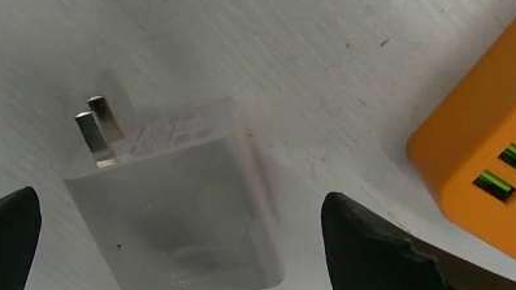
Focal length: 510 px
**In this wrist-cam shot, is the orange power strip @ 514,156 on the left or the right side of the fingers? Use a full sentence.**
Relative to my fingers, the orange power strip @ 514,156 is on my right.

